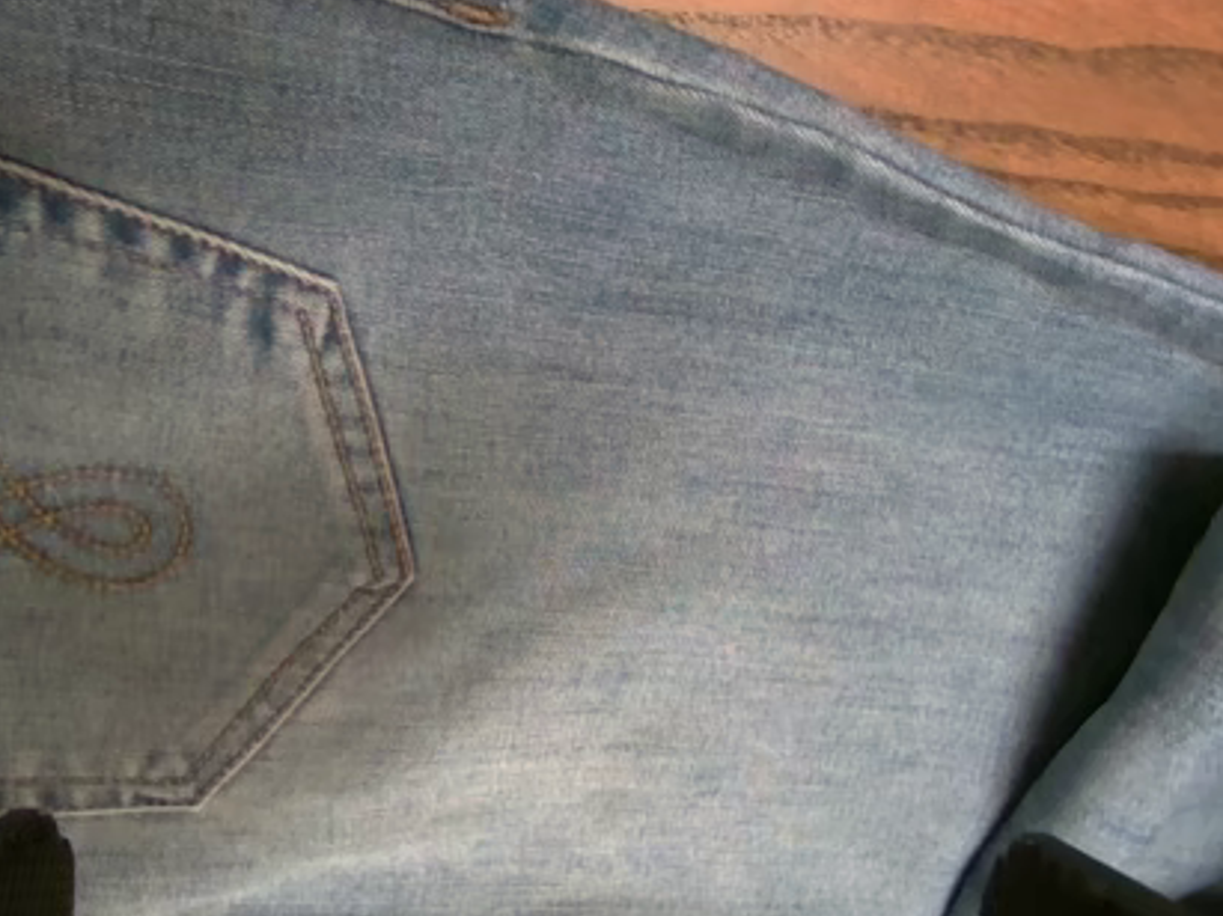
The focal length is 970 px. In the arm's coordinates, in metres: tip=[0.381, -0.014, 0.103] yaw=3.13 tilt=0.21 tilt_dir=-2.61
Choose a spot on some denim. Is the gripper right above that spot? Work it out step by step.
Denim: pixel (364, 447)
Spot straight below the gripper: (432, 507)
Gap right in the picture: about -0.013 m
Gap up in the picture: about 0.013 m
Picture right, in the arm's axes = (cos(yaw), sin(yaw)) = (cos(3.13), sin(3.13)) = (-1.000, 0.012)
Picture up, in the arm's axes = (-sin(yaw), cos(yaw)) = (-0.012, -1.000)
Move = gap right * picture right + gap up * picture up = -0.013 * (-1.000, 0.012) + 0.013 * (-0.012, -1.000) = (0.013, -0.013) m
Goal = tip + move = (0.381, -0.014) + (0.013, -0.013) = (0.394, -0.027) m
Length of the move = sqrt(0.013^2 + (-0.013)^2) = 0.018 m
Lined up (within 0.02 m)? 0.018 < 0.02, so yes
